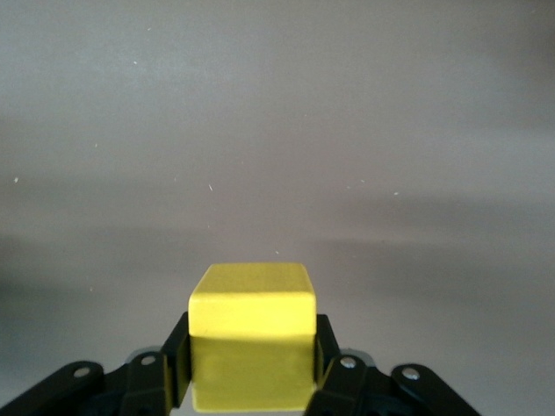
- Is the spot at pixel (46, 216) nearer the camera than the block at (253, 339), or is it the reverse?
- the block at (253, 339)
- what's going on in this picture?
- a black gripper is holding a plain yellow block over a smooth grey surface with a few small specks on it.
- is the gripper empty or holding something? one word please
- holding
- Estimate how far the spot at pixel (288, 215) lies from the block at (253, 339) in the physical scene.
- 23.1cm
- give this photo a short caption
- gripper holding a yellow block
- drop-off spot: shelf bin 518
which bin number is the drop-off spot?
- bin 518
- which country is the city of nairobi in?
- kenya
